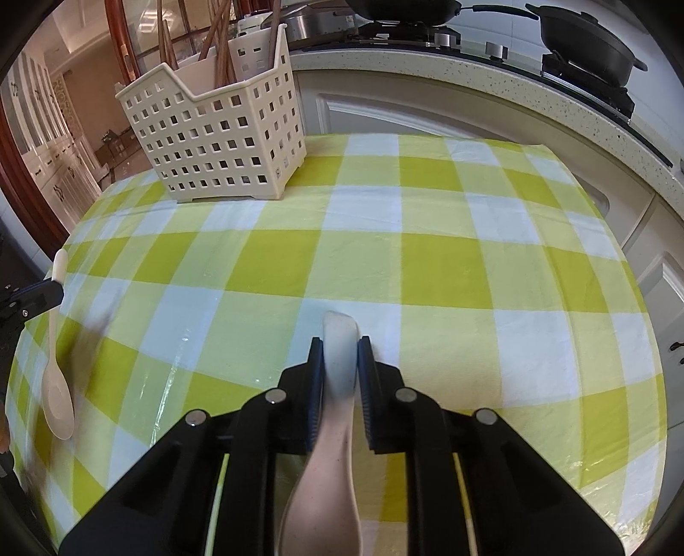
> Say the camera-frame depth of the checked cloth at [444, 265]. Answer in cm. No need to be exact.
16 centimetres
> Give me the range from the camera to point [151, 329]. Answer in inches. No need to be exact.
6 inches
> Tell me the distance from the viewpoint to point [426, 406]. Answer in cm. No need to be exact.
7 centimetres
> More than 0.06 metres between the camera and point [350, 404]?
yes
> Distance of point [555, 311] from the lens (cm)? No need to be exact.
13 centimetres
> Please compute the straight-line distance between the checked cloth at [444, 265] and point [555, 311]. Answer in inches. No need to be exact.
3 inches
